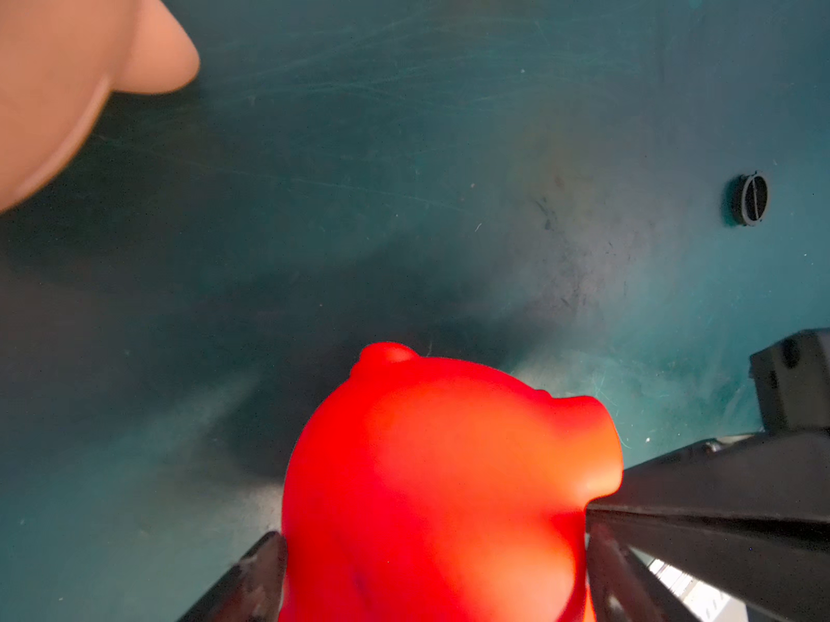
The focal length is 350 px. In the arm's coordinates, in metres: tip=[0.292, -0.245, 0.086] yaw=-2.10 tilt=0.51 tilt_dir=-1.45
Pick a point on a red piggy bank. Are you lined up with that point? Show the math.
Red piggy bank: pixel (443, 473)
Spot straight below the gripper: (435, 520)
Gap right in the image ~ 0.001 m
Gap up in the image ~ 0.014 m
Image right, in the arm's axes = (cos(yaw), sin(yaw)) = (cos(-2.10), sin(-2.10)) = (-0.505, -0.863)
Image up, in the arm's axes = (-sin(yaw), cos(yaw)) = (0.863, -0.505)
Move = gap right * image right + gap up * image up = 0.001 * (-0.505, -0.863) + 0.014 * (0.863, -0.505) = (0.012, -0.008) m
New position = tip + move = (0.292, -0.245) + (0.012, -0.008) = (0.304, -0.253) m
Distance to move = sqrt(0.012**2 + (-0.008)**2) = 0.014 m
Lined up (within 0.02 m)? 0.014 < 0.02, so yes
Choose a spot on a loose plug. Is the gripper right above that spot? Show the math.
Loose plug: pixel (750, 198)
Spot straight below the gripper: (435, 520)
Gap right in the image ~ 0.276 m
Gap up in the image ~ 0.105 m
Image right, in the arm's axes = (cos(yaw), sin(yaw)) = (cos(-2.10), sin(-2.10)) = (-0.505, -0.863)
Image up, in the arm's axes = (-sin(yaw), cos(yaw)) = (0.863, -0.505)
Move = gap right * image right + gap up * image up = 0.276 * (-0.505, -0.863) + 0.105 * (0.863, -0.505) = (-0.049, -0.291) m
New position = tip + move = (0.292, -0.245) + (-0.049, -0.291) = (0.243, -0.536) m
Distance to move = sqrt((-0.049)**2 + (-0.291)**2) = 0.295 m
Lined up (within 0.02 m)? 0.295 >= 0.02, so no
